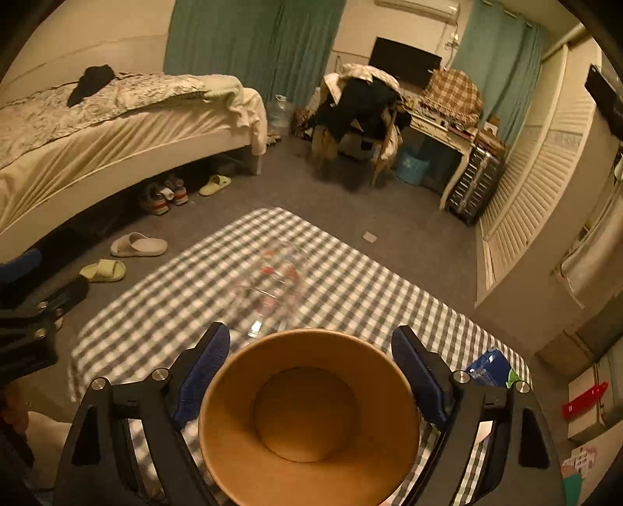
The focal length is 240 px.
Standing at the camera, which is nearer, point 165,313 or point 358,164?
point 165,313

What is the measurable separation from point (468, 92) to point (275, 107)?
2.029 m

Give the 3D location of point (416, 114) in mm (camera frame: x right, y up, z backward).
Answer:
(950, 1342, -1740)

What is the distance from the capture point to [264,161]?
1.825 m

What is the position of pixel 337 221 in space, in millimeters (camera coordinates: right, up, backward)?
(154, 239, -1423)

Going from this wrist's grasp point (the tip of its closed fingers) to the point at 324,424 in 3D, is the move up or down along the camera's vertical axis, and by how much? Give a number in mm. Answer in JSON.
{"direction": "down", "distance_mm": 50}

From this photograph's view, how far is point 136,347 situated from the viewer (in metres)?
0.188

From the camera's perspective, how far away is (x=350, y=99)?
4.018 feet

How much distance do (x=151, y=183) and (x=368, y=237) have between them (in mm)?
1290

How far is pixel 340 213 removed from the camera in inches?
58.89

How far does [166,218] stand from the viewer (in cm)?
109.0

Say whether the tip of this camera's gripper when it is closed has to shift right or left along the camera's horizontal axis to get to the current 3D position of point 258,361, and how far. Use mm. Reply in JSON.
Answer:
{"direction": "left", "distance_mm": 23}

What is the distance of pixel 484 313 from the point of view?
3.548ft

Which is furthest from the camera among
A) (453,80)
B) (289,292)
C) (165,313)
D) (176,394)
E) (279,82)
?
(279,82)

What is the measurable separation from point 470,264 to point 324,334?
179.1 cm

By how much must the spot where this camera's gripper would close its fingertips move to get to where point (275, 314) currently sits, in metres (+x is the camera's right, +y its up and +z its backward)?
(-0.043, -0.023, -0.137)

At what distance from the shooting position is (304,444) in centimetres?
10.0

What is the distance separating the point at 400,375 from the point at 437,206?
2.343 m

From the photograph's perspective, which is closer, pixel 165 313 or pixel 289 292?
pixel 165 313

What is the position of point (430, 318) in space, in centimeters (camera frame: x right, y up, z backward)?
(17.2, -8.3, -31.1)

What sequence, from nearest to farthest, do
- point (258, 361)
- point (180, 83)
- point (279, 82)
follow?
point (258, 361) < point (180, 83) < point (279, 82)

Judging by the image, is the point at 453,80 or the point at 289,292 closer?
the point at 289,292

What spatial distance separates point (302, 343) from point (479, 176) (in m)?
2.267

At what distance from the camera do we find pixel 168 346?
7.95 inches

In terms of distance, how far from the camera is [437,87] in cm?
162.9

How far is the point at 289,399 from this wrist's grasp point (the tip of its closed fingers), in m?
0.042

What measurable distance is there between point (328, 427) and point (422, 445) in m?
0.170
